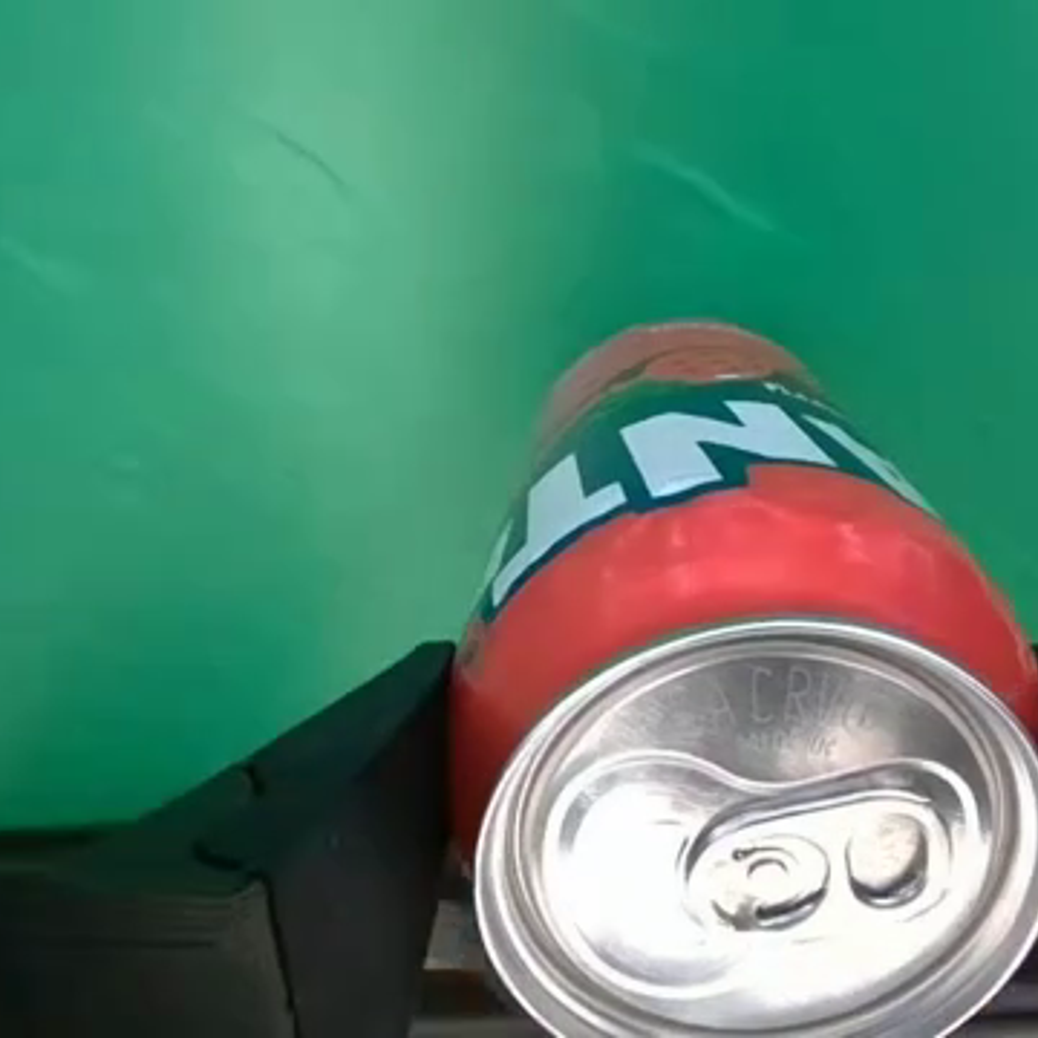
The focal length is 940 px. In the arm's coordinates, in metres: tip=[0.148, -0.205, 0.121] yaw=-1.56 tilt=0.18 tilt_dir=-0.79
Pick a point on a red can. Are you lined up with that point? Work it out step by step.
Red can: pixel (751, 719)
Spot straight below the gripper: (741, 691)
Gap right in the picture ≈ -0.005 m
Gap up in the picture ≈ 0.007 m (as if seen from straight overhead; perspective puts the point's pixel below the landing spot)
Picture right, in the arm's axes = (cos(yaw), sin(yaw)) = (cos(-1.56), sin(-1.56)) = (0.011, -1.000)
Picture up, in the arm's axes = (-sin(yaw), cos(yaw)) = (1.000, 0.011)
Move = gap right * picture right + gap up * picture up = -0.005 * (0.011, -1.000) + 0.007 * (1.000, 0.011) = (0.007, 0.005) m
Goal = tip + move = (0.148, -0.205) + (0.007, 0.005) = (0.155, -0.200) m
Length of the move = sqrt(0.007^2 + 0.005^2) = 0.009 m
Lined up (within 0.02 m)? 0.009 < 0.02, so yes
